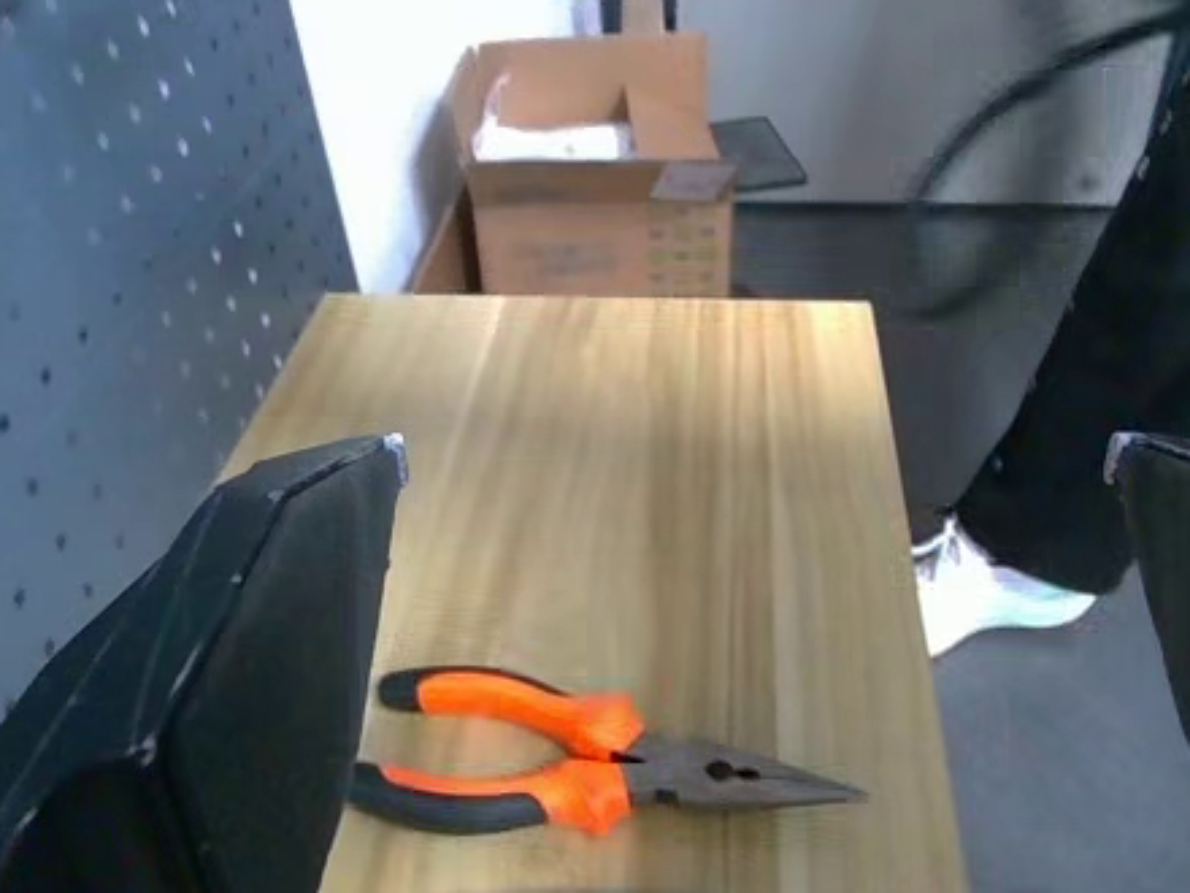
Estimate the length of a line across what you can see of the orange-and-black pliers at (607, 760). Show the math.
Physical span ~ 4.1 cm
Edges: (606, 829), (608, 697)
Apparent span = sqrt((608 - 606)**2 + (829 - 697)**2) = 132 px
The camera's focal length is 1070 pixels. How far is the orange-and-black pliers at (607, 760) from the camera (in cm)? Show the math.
Depth = focal length * physical span / apparent span = 1070 * 4.1 / 132 = 33.2 cm
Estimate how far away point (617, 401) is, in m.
0.494
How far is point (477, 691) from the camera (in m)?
0.351
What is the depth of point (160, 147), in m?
0.400
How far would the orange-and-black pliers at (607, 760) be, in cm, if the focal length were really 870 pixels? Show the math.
Depth = focal length * physical span / apparent span = 870 * 4.1 / 132 = 27.0 cm
